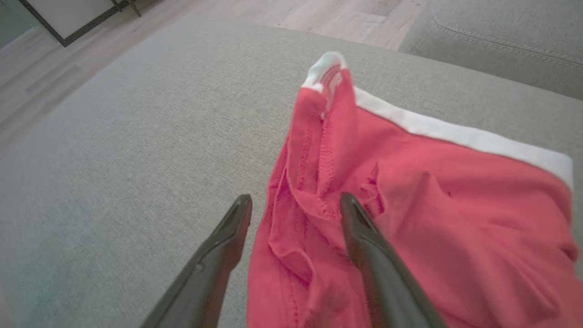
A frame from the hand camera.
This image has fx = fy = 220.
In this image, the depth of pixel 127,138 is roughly 0.250 m.
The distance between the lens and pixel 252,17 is 1.141 m.
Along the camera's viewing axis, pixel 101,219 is 0.205 m out.
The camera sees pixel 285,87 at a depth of 0.236 m.
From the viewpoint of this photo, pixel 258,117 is 0.220 m away.
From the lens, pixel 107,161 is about 0.240 m away.
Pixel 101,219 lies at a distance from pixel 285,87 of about 0.220 m.
